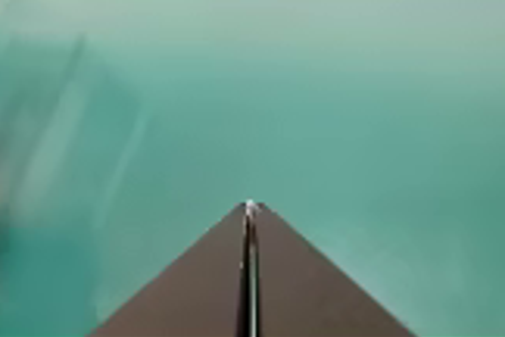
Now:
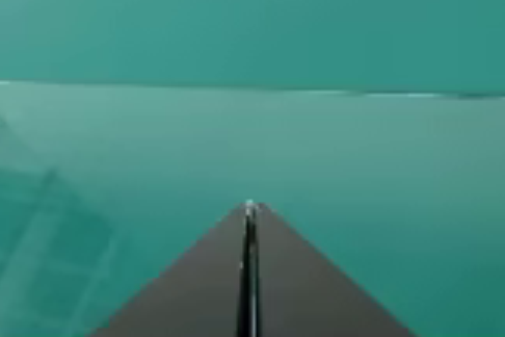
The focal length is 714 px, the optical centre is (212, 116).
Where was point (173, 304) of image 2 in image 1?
on the gripper
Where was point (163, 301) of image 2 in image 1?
on the gripper
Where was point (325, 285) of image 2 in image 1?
on the gripper
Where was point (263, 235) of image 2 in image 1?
on the gripper
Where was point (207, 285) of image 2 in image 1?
on the gripper
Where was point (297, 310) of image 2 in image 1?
on the gripper
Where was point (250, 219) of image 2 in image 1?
on the gripper
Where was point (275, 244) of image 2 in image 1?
on the gripper
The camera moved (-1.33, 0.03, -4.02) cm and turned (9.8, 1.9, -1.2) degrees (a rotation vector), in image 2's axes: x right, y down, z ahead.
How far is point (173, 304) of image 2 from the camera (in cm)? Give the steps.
Match in image 1: it moves with the camera, so can't triangulate
Depth by eye: about 11.5 cm
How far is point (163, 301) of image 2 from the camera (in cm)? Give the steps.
Match in image 1: it moves with the camera, so can't triangulate
Depth by eye: about 11.6 cm
